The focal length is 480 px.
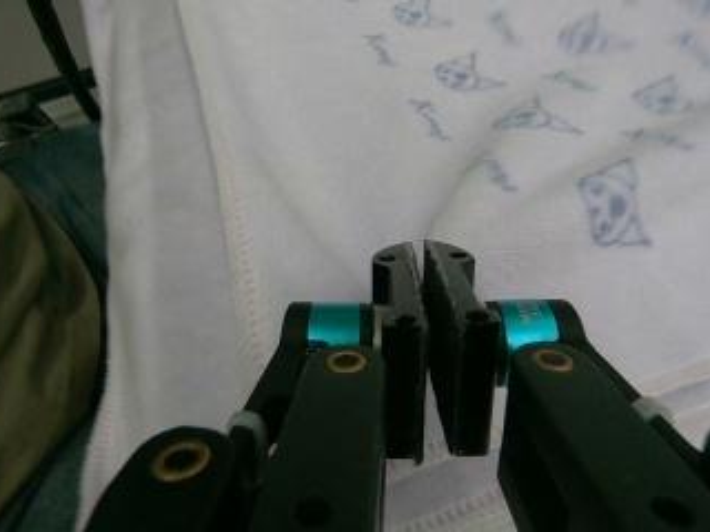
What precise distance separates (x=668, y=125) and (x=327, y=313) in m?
0.171

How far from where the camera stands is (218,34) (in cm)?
25.2

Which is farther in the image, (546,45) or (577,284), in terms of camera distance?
(546,45)

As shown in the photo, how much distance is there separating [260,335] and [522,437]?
106mm

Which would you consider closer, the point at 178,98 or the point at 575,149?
the point at 575,149

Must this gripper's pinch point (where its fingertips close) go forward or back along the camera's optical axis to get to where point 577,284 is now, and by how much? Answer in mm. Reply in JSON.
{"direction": "forward", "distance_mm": 44}

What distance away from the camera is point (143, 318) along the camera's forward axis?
173 millimetres

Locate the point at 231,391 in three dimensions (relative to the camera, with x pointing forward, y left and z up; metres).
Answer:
(0.152, 0.038, -0.039)

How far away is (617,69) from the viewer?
20.4 centimetres

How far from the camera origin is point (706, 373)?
5.28 inches

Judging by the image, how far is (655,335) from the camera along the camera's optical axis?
0.142 metres

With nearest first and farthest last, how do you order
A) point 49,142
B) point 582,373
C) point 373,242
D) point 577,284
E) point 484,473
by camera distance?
point 582,373 → point 484,473 → point 577,284 → point 373,242 → point 49,142

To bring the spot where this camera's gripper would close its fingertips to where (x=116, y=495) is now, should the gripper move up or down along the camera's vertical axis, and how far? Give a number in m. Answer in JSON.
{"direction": "down", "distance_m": 0.018}

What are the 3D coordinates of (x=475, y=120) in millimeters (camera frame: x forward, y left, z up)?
(200, -51, 61)

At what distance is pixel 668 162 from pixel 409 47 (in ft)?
0.410

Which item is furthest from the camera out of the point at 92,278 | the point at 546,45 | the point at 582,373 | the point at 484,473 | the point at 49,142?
the point at 49,142

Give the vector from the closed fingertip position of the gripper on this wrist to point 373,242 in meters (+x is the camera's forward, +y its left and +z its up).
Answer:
(0.065, 0.005, 0.015)

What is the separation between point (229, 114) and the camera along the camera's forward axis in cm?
22.4

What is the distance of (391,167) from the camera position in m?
0.193

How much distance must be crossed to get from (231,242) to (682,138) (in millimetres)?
176

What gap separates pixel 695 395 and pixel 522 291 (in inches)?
2.17

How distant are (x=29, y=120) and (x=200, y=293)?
1208 mm

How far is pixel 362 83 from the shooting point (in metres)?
0.220

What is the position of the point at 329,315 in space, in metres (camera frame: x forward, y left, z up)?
(0.089, 0.005, -0.009)

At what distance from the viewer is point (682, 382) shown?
134 millimetres

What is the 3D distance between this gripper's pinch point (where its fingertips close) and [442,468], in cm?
4.4
